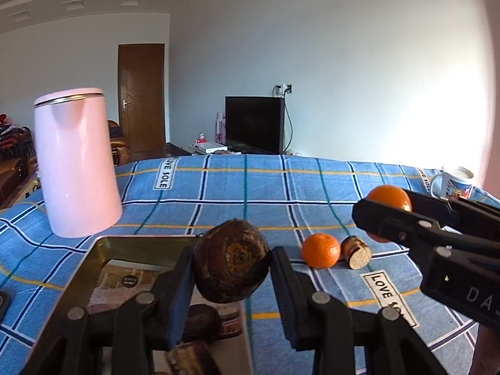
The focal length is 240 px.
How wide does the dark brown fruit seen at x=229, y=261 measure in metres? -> I'd say 0.040 meters.
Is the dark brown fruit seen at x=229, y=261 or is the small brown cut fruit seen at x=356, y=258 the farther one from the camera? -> The small brown cut fruit, I'd say.
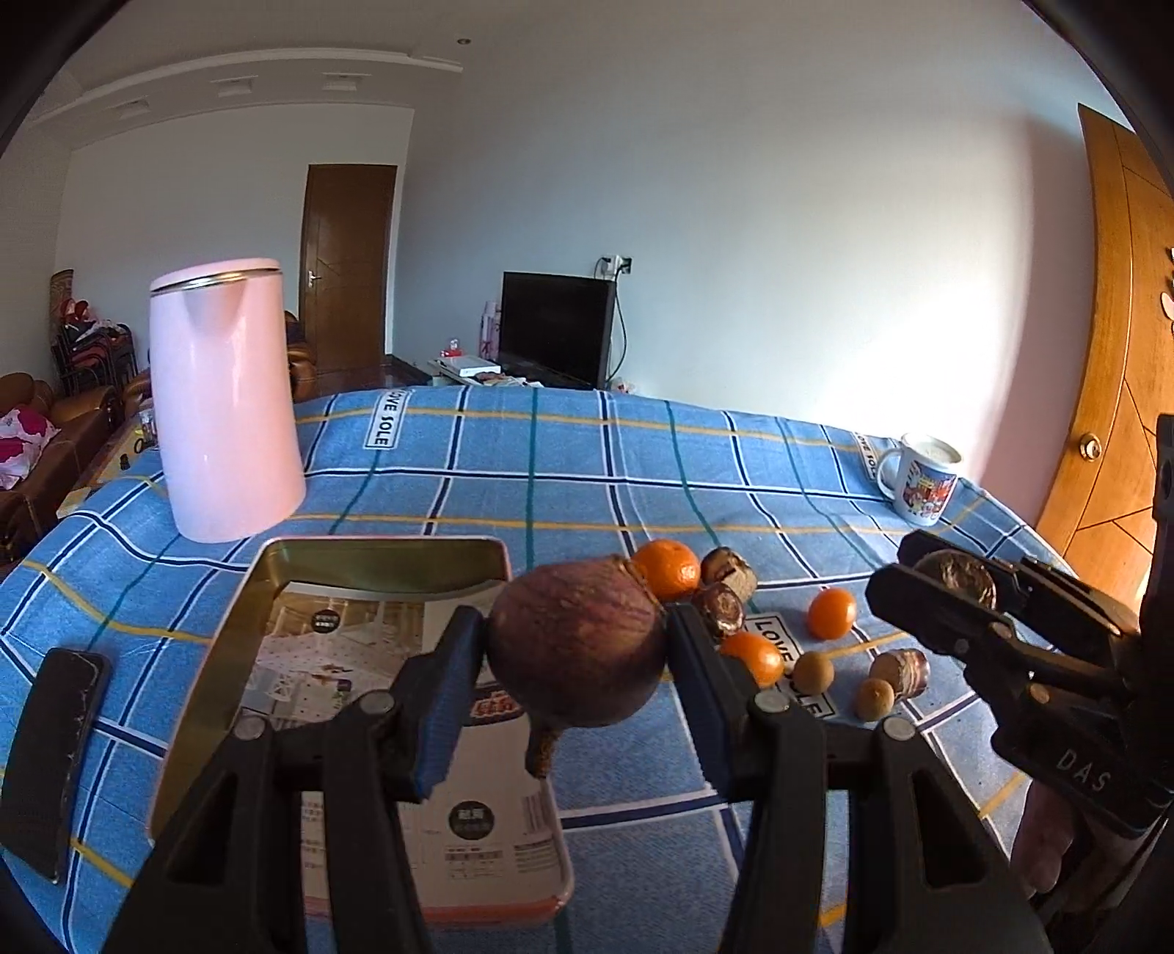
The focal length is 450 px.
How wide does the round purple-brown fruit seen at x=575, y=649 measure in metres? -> I'd say 0.046 meters.
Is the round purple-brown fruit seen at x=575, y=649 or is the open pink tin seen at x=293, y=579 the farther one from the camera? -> The open pink tin, I'd say.
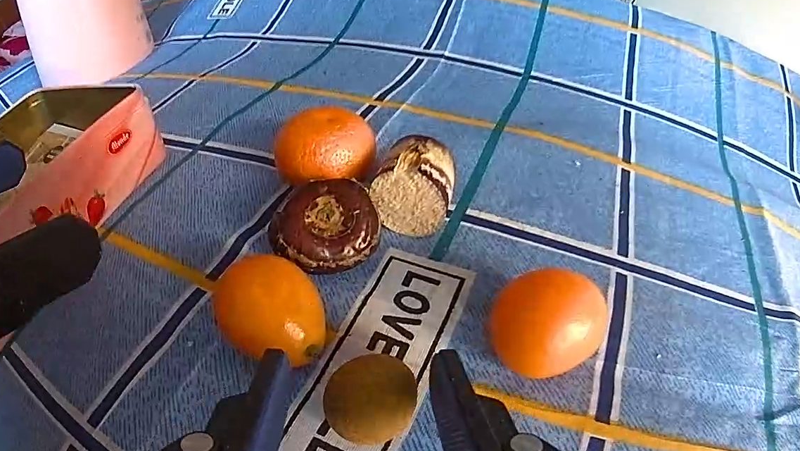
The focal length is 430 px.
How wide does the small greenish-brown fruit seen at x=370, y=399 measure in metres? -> I'd say 0.027 meters.
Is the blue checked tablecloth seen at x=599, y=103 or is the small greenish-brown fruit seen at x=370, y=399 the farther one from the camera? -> The blue checked tablecloth, I'd say.
